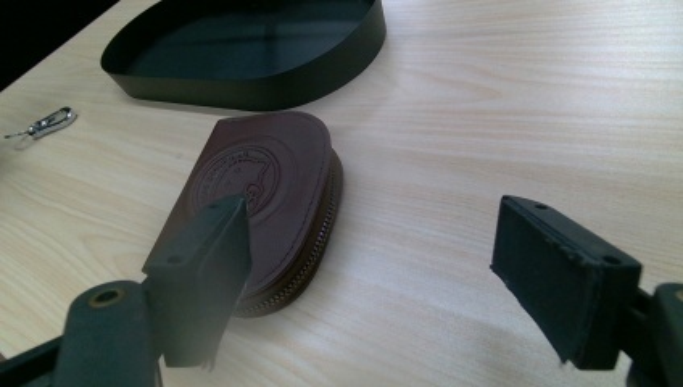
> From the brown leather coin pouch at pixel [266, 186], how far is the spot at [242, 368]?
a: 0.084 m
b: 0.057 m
a
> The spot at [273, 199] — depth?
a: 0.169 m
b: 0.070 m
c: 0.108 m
a
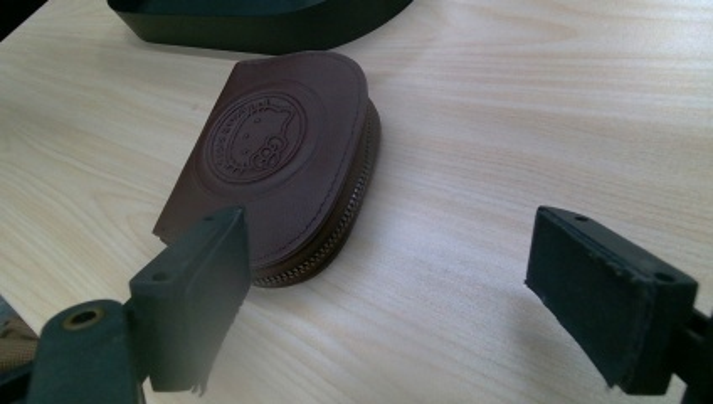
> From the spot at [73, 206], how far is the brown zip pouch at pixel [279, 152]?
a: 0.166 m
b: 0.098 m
a
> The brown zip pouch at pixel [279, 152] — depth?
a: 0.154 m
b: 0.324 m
a
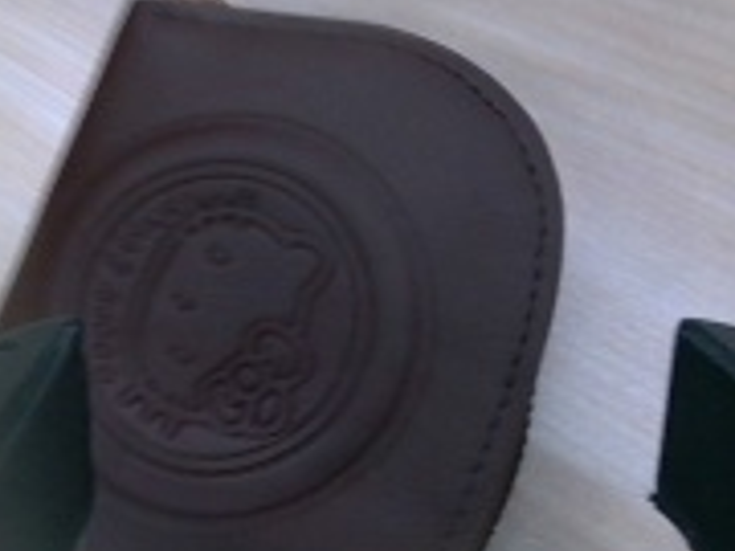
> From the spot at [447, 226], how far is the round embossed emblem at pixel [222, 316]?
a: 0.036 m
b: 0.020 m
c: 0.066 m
a
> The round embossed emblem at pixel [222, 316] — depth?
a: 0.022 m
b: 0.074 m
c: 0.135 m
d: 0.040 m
c
